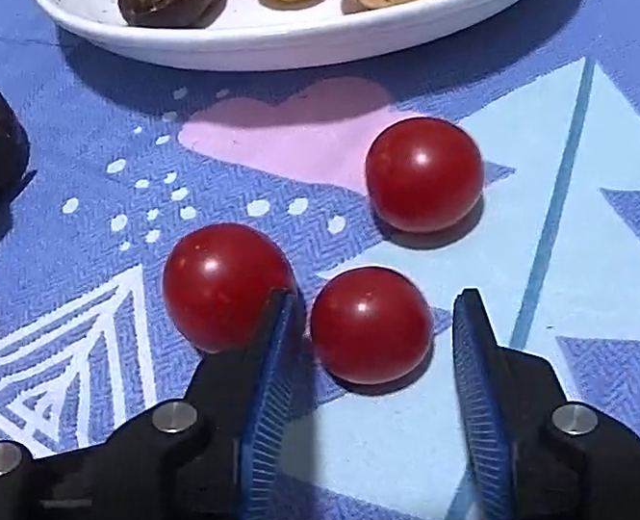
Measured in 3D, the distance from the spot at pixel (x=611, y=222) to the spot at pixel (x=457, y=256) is 5 centimeters.
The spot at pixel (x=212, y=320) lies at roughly 13 centimeters from the camera.
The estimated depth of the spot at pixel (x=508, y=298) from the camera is 15 centimeters.
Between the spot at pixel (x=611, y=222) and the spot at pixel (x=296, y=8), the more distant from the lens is the spot at pixel (x=296, y=8).
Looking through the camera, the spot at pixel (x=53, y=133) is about 21 centimeters away.
